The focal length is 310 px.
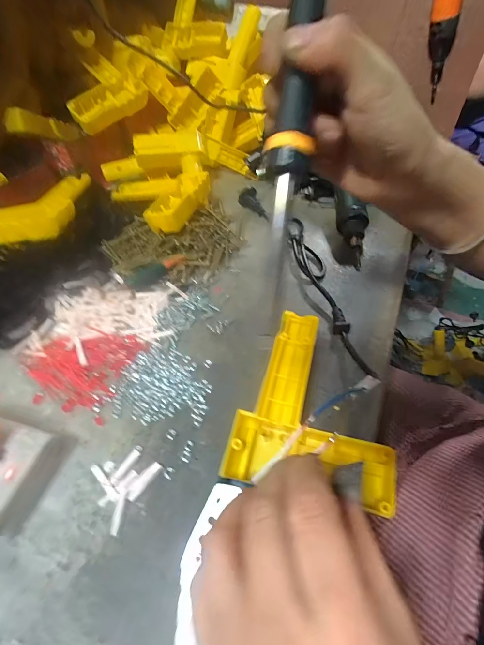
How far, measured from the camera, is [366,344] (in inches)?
12.28

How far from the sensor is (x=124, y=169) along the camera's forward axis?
1.679 feet

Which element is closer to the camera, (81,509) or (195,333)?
(81,509)

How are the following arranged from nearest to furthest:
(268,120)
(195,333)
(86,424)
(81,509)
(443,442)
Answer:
(268,120) → (81,509) → (86,424) → (195,333) → (443,442)

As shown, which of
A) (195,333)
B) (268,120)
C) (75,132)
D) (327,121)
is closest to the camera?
(327,121)

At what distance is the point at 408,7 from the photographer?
518 millimetres

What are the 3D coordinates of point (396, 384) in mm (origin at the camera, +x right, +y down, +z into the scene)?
(219, 88, 427)

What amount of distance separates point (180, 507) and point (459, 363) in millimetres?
1157

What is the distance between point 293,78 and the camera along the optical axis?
5.84 inches

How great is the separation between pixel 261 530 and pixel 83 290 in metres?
0.336

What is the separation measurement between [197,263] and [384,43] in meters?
0.667

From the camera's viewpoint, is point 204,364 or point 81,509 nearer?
point 81,509

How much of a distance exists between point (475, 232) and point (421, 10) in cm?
63.1

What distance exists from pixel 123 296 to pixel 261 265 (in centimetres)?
16.7

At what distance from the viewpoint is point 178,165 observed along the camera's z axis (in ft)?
1.654

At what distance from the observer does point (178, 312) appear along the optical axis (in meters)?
0.344

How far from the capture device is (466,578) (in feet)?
0.782

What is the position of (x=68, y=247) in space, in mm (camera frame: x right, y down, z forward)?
(-223, -98, 410)

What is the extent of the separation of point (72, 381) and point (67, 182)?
1.042ft

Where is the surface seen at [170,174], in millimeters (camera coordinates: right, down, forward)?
(-121, -254, 528)

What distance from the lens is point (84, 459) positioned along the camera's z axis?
0.846ft

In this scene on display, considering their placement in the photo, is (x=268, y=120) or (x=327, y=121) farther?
(x=268, y=120)

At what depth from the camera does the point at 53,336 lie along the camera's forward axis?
327 mm
